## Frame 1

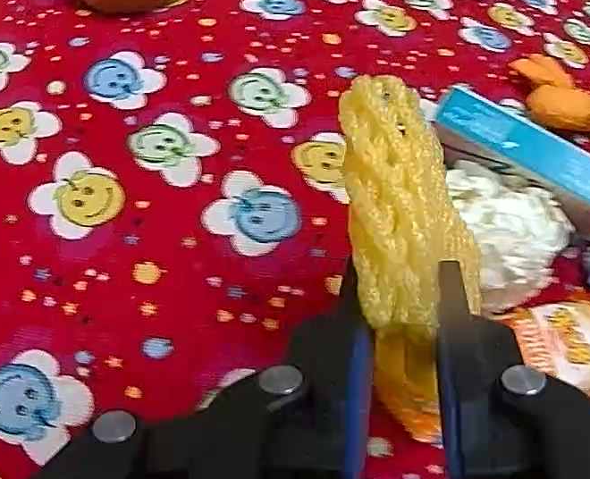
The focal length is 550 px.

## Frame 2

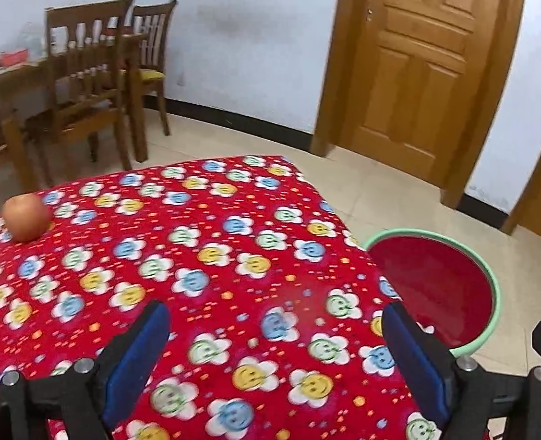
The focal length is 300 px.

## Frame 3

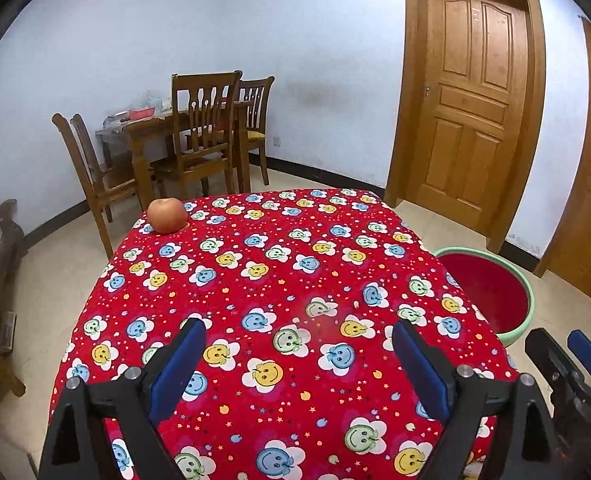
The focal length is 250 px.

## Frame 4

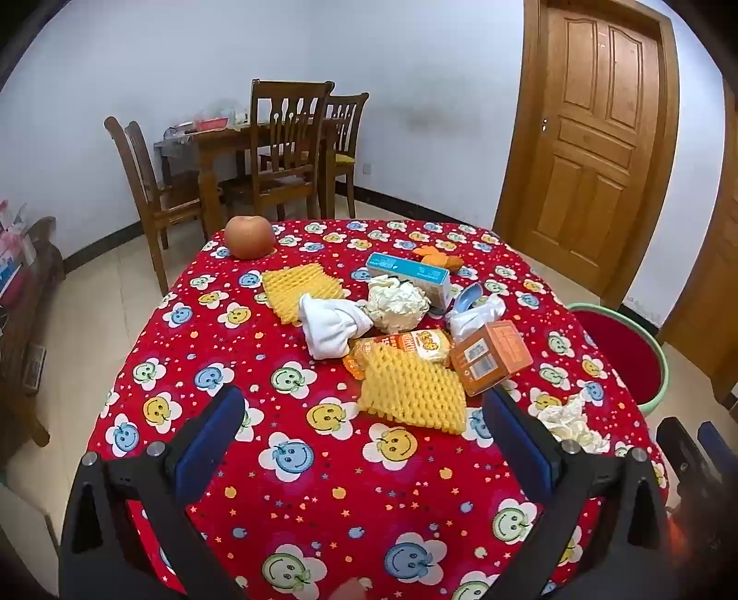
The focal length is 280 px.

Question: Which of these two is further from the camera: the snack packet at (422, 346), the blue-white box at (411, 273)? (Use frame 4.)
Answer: the blue-white box

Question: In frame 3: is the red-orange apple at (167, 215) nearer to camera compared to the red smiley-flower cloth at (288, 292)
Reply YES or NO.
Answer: NO

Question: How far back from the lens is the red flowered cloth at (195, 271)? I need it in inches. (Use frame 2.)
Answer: 12.6 in

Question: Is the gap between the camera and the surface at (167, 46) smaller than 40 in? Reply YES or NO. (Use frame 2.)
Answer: NO

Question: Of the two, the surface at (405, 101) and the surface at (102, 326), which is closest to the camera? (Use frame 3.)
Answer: the surface at (102, 326)

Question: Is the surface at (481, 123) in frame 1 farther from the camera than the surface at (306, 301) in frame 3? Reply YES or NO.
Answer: NO

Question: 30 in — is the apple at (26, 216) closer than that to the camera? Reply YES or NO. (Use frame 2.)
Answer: YES

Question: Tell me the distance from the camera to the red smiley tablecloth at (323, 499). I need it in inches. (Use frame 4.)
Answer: 5.9 in

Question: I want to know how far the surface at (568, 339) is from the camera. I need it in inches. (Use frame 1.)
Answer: 7.3 in

